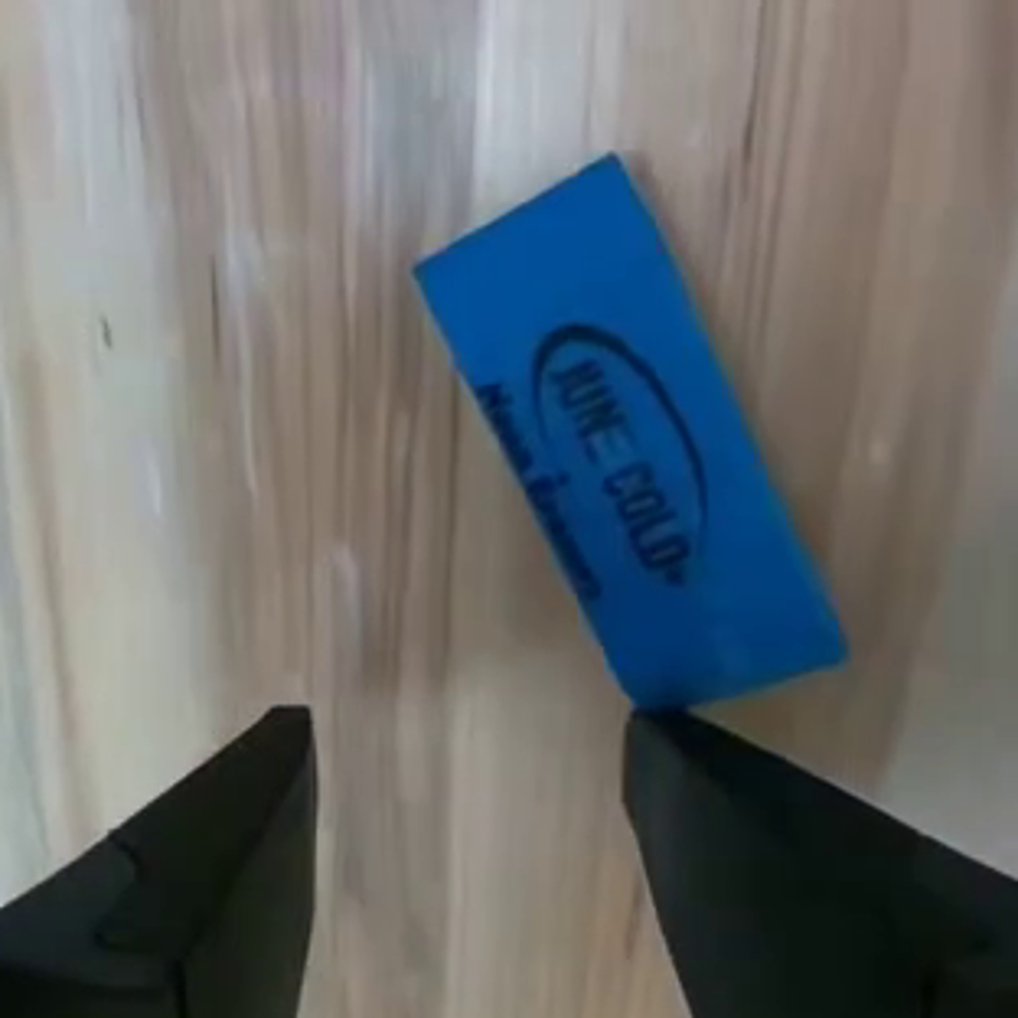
Query: How wide does the hand have to open to take the blue eraser? A rough figure will do.
Result: 2 cm.
Query: How long is the blue eraser physically?
1: 7 cm
2: 5 cm
Result: 2
Query: What's the depth of the blue eraser in this frame?
1: 6 cm
2: 9 cm
3: 15 cm
Result: 2
